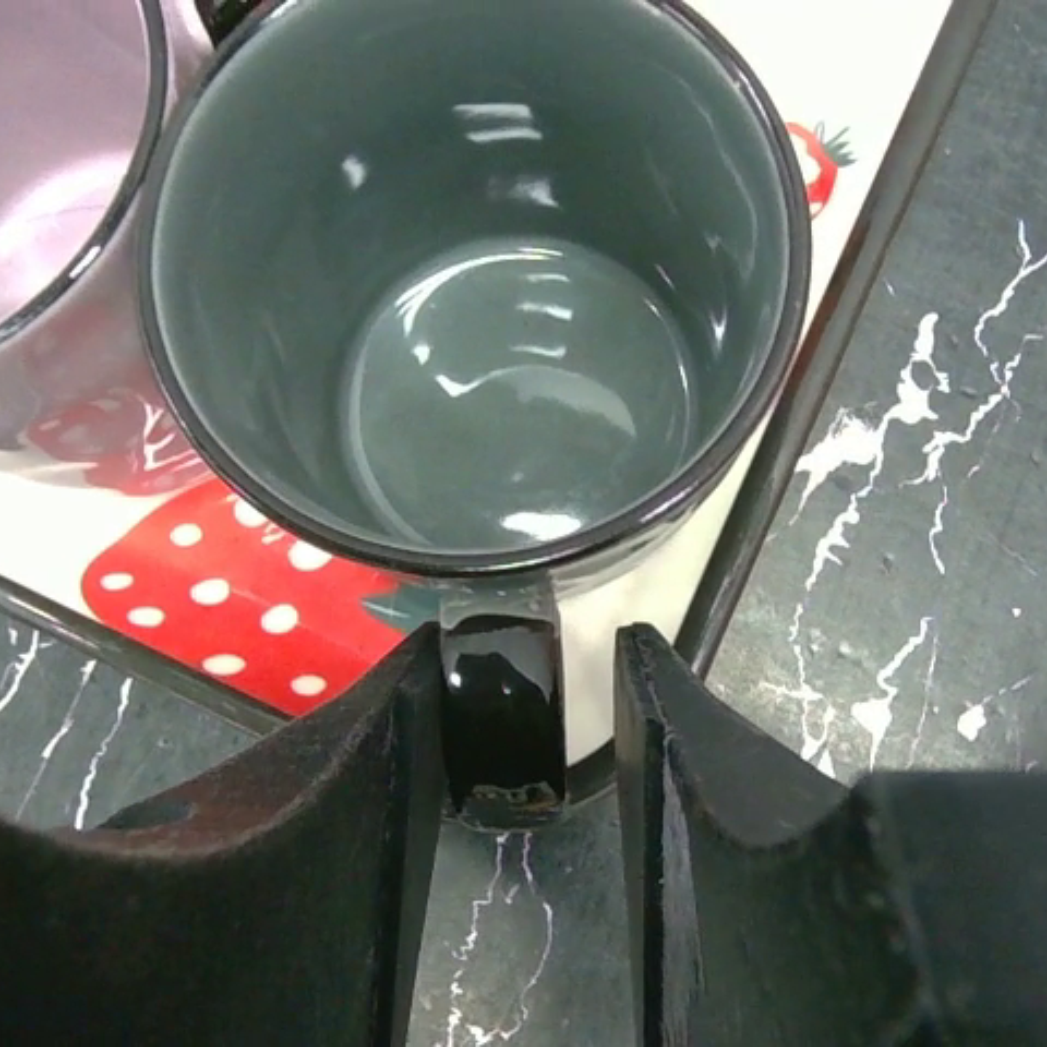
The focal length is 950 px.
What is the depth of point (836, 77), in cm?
21.8
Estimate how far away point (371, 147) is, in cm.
14.7
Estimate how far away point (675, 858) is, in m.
0.078
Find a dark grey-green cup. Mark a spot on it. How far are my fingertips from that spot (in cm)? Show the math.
Where the fingertips would meet: at (527, 645), depth ≈ 14.9 cm
Dark grey-green cup: at (476, 249), depth ≈ 16.9 cm
Ahead = object depth - fingertip depth = 16.9 - 14.9 = 2.0 cm
Right of the fingertips ≈ -1.0 cm
Down from the fingertips ≈ -6.8 cm
Distance = √(ahead² + right² + down²) = √(2.0² + (-1.0)² + (-6.8)²) = 7.2 cm
